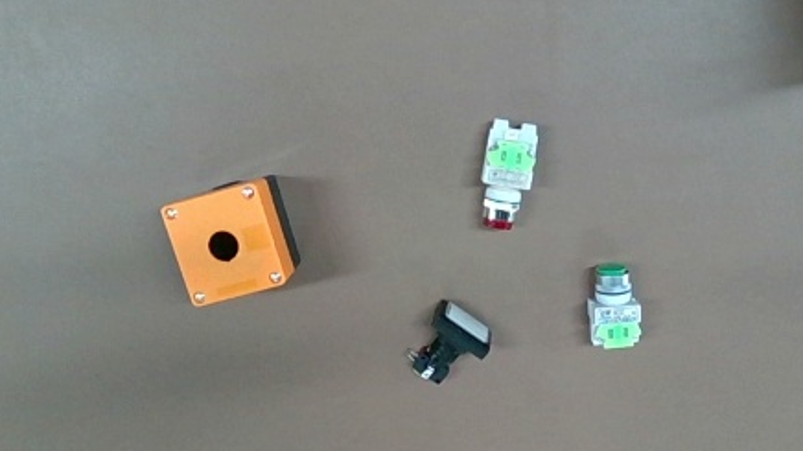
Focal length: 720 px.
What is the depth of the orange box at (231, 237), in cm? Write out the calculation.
Physical size ~ 7.7 cm
Edges: (216, 190), (249, 293)
Size in pixels = sqrt((249 - 216)**2 + (293 - 190)**2) = 108 px
Distance from the camera = focal length * physical size / size in pixels = 720 * 7.7 / 108 = 51.3 cm
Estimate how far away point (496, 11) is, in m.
0.542
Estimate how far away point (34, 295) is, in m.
0.576
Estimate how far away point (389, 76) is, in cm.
55.0
